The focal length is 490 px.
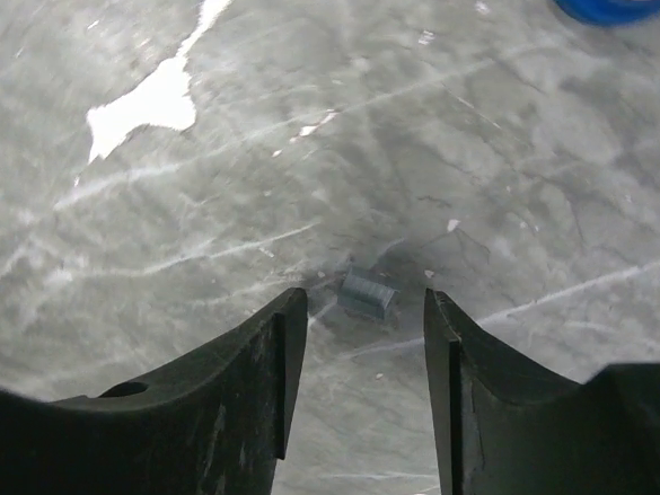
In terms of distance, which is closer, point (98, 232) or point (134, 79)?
point (134, 79)

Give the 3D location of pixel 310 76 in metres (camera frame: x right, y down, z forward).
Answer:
(-0.005, -0.044, 0.126)

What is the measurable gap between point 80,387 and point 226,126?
113 millimetres

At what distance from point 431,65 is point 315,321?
0.087 metres

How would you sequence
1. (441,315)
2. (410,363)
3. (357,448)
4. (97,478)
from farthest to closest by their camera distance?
(357,448) > (410,363) > (441,315) > (97,478)

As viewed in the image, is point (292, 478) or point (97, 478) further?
point (292, 478)

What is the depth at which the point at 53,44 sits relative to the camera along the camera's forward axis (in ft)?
0.420

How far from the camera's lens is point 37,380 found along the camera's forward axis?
0.184m

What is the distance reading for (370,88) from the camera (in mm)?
126

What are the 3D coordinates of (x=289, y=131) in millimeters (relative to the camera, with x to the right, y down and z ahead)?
(-11, -31, 133)

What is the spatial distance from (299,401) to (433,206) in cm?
8.8

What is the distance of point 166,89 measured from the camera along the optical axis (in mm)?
131

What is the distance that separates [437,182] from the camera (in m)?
0.136

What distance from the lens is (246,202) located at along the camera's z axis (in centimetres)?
14.4

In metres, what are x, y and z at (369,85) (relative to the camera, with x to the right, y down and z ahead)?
(0.010, -0.042, 0.125)

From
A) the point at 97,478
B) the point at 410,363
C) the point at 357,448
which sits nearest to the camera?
the point at 97,478

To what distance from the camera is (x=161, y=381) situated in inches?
3.23

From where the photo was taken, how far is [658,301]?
14.8 centimetres

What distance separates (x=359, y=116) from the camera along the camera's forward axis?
129mm

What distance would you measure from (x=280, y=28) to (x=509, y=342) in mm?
119

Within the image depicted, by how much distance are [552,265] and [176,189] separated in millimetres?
114

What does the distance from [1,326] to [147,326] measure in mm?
48

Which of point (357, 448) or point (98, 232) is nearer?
point (98, 232)
